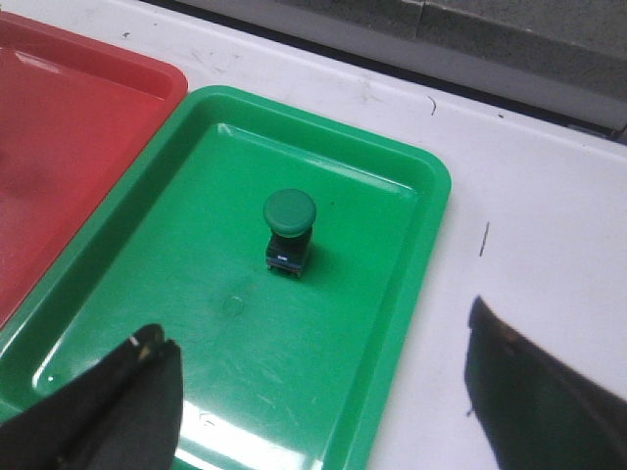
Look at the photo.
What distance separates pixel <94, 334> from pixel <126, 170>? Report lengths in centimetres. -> roughly 13.7 cm
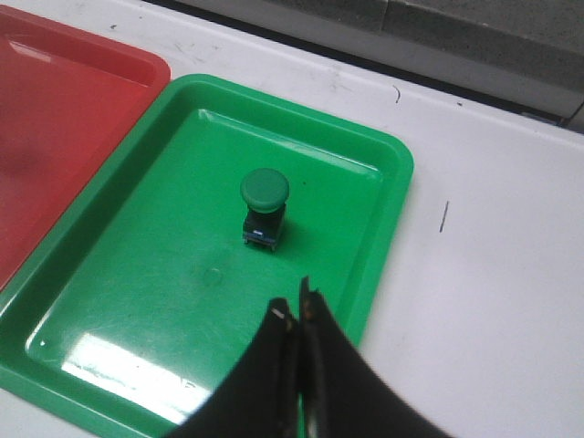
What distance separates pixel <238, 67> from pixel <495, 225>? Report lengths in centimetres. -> roughly 32.6 cm
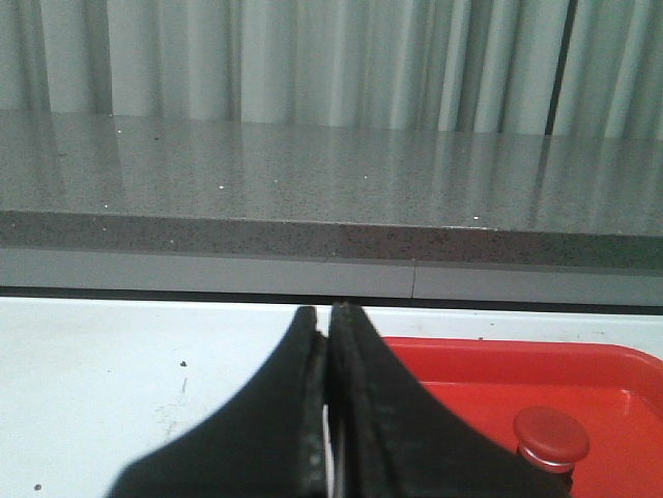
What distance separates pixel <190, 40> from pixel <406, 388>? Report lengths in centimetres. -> roughly 103.2 cm
